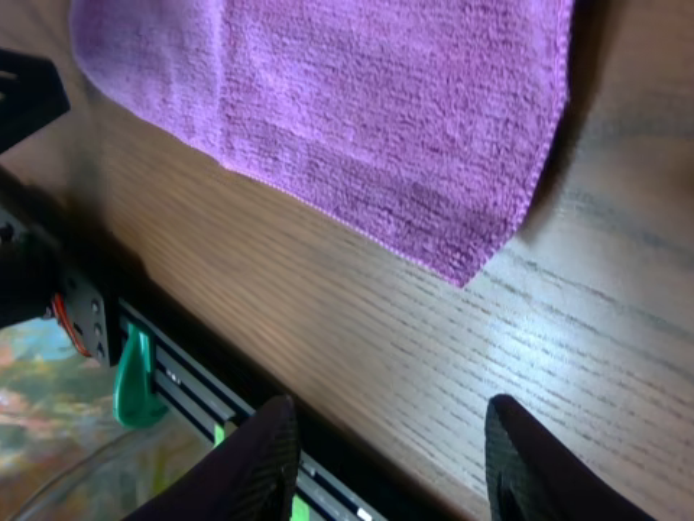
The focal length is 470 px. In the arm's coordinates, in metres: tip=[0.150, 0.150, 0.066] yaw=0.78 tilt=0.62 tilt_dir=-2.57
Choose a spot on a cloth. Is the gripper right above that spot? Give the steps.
Cloth: at (379, 103)
Going straight down, the gripper lands at: (525, 301)
Gap right in the image ≈ -0.058 m
Gap up in the image ≈ 0.064 m
Image right, in the arm's axes = (cos(yaw), sin(yaw)) = (cos(0.78), sin(0.78)) = (0.711, 0.703)
Image up, in the arm's axes = (-sin(yaw), cos(yaw)) = (-0.703, 0.711)
Move = gap right * image right + gap up * image up = -0.058 * (0.711, 0.703) + 0.064 * (-0.703, 0.711) = (-0.086, 0.005) m
Goal = tip + move = (0.150, 0.150) + (-0.086, 0.005) = (0.064, 0.155) m
Length of the move = sqrt((-0.086)^2 + 0.005^2) = 0.086 m
Lined up (within 0.02 m)? 0.086 >= 0.02, so no
